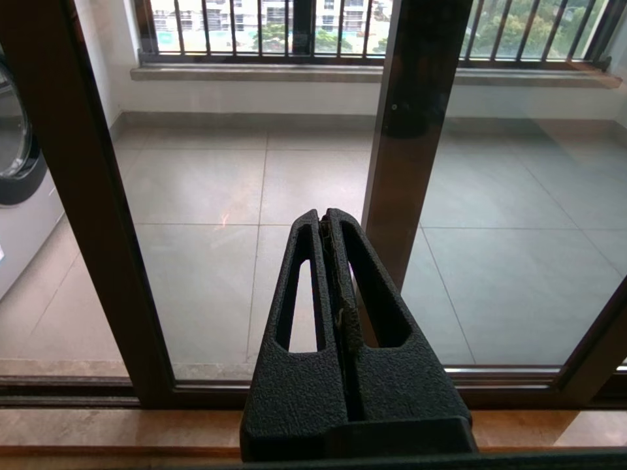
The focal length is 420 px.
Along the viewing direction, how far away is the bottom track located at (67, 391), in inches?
37.1 inches
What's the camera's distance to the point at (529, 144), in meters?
0.545 meters
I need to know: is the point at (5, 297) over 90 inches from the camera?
No
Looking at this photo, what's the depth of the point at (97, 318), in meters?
1.149 meters
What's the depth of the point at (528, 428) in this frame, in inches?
35.8 inches
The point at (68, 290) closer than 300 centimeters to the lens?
Yes
